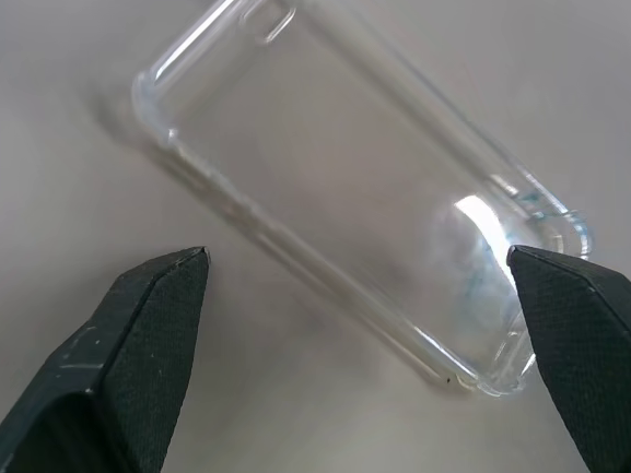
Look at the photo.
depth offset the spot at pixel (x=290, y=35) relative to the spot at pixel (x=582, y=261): 0.034m
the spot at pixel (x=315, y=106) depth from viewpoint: 0.115m
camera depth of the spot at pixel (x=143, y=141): 0.101m
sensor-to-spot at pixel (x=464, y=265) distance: 0.120m
